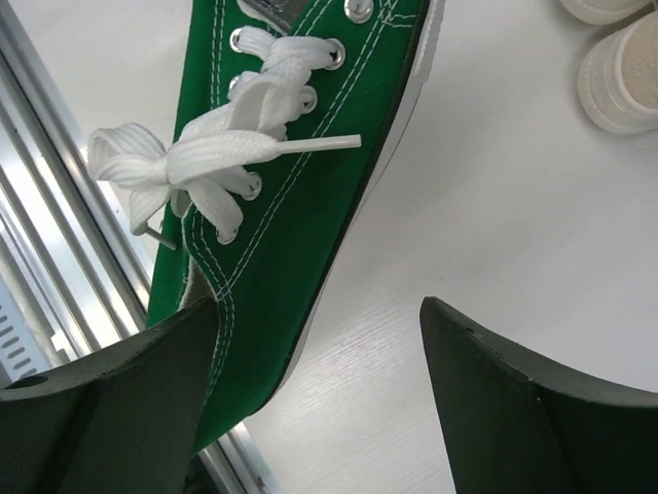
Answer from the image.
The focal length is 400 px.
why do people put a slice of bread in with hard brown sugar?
The sugar takes up moisture from the bread and softens.

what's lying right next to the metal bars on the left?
the green lace-up shoe

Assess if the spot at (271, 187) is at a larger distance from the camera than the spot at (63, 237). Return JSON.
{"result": false}

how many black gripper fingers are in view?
two

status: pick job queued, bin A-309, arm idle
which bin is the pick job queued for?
A-309

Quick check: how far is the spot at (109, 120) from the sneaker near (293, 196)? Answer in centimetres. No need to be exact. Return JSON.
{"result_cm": 31}

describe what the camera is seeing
A green canvas shoe with tied white laces is near the gripper's fingers over a white surface, with metal bars on the left and round pale objects at the upper right.

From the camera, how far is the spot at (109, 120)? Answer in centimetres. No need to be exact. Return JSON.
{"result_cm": 36}

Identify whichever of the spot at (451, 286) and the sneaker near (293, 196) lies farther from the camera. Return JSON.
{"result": "spot at (451, 286)"}

